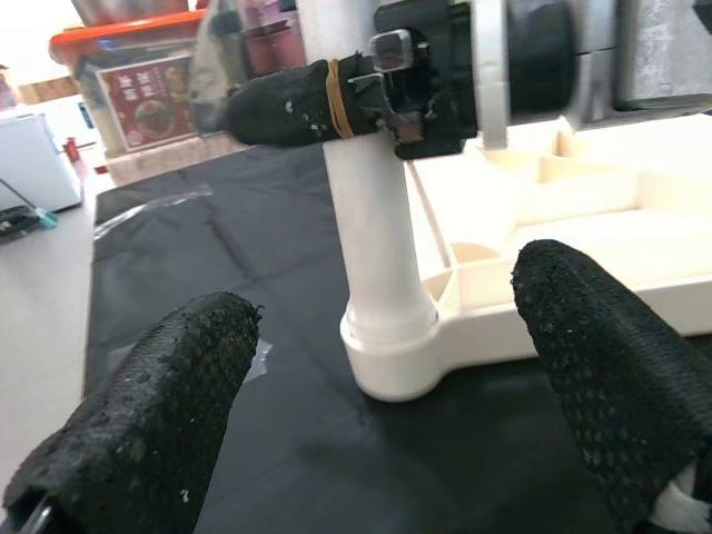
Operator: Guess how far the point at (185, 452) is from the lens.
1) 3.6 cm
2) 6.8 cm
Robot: 2
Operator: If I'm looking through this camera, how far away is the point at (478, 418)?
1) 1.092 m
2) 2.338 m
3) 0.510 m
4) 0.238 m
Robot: 4
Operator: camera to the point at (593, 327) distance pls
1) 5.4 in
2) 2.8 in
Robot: 2
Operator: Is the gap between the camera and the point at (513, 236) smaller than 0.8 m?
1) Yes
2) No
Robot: 1
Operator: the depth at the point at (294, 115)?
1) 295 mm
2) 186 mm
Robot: 2
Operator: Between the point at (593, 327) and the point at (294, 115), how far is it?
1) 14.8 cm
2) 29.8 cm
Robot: 1
